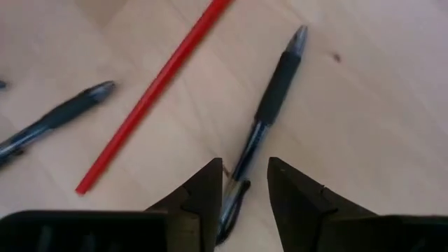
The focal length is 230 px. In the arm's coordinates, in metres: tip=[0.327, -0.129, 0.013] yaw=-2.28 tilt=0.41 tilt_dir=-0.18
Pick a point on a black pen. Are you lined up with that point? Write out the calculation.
Black pen: at (264, 120)
Spot straight below the gripper: (249, 164)
Gap right in the image ≈ 0.008 m
Gap up in the image ≈ 0.024 m
Image right, in the arm's axes = (cos(yaw), sin(yaw)) = (cos(-2.28), sin(-2.28)) = (-0.651, -0.759)
Image up, in the arm's axes = (-sin(yaw), cos(yaw)) = (0.759, -0.651)
Move = gap right · image right + gap up · image up = 0.008 · (-0.651, -0.759) + 0.024 · (0.759, -0.651) = (0.013, -0.022) m
Goal = tip + move = (0.327, -0.129) + (0.013, -0.022) = (0.340, -0.151) m
Length of the move = √(0.013² + (-0.022)²) = 0.026 m
Lined up (within 0.02 m)? 0.026 ≥ 0.02, so no
